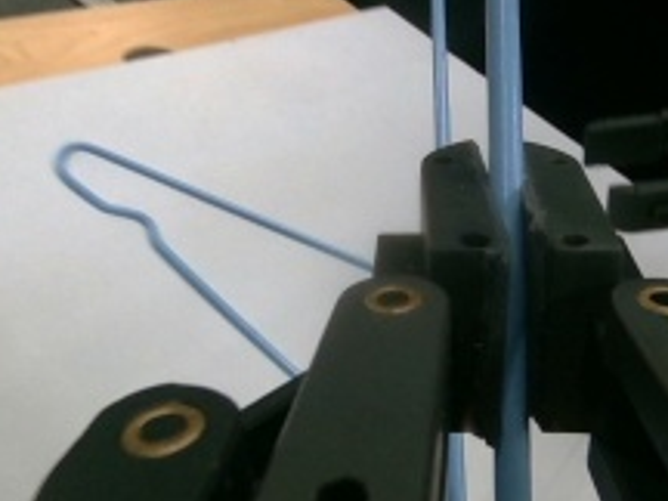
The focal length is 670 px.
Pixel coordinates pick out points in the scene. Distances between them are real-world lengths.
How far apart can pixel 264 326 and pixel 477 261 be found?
28.2 centimetres

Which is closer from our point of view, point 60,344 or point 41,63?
point 60,344

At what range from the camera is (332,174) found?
1.522 ft

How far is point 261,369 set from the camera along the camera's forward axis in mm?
340

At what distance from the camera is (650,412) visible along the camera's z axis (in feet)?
0.21

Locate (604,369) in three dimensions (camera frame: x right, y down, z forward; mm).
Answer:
(34, 15, 80)

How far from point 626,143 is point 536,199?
265mm

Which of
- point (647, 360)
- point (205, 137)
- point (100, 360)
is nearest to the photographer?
point (647, 360)

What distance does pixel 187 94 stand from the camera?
48.5 cm

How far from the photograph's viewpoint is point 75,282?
352 millimetres

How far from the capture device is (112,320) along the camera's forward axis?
341 mm

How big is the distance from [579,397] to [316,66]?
19.89 inches

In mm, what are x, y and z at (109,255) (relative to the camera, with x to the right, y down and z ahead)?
(-113, 3, 370)

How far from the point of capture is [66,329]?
332 mm

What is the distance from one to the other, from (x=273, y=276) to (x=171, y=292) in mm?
55

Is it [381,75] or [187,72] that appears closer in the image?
[187,72]

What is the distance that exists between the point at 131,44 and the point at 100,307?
0.908ft

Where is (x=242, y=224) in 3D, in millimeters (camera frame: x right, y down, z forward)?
(-52, -15, 410)

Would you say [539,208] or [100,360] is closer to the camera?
[539,208]

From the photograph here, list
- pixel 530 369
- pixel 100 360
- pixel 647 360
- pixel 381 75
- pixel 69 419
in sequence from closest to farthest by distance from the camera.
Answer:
pixel 647 360 → pixel 530 369 → pixel 69 419 → pixel 100 360 → pixel 381 75

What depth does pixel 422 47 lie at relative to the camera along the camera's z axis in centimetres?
63.5

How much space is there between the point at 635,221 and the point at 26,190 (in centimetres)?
31.3

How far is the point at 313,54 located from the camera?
0.57m
